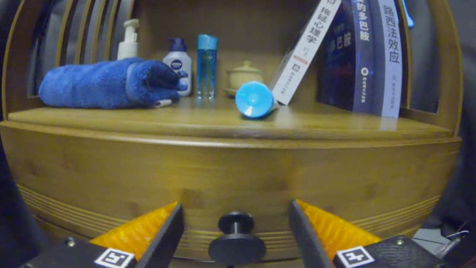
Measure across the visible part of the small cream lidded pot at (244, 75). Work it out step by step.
Physical span ≈ 6.5 cm
Edge pixels: (227, 83), (259, 69)
Span in pixels = √((259 − 227)² + (83 − 69)²) = 35 px
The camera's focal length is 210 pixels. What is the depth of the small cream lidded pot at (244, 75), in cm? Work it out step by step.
Distance from the camera = focal length × physical span / span in pixels = 210 × 6.5 / 35 = 39.0 cm
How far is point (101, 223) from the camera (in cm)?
14.2
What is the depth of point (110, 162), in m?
0.134
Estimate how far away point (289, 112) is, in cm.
24.4
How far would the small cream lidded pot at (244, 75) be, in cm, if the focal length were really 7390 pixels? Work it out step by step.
Distance from the camera = focal length × physical span / span in pixels = 7390 × 6.5 / 35 = 1372.4 cm
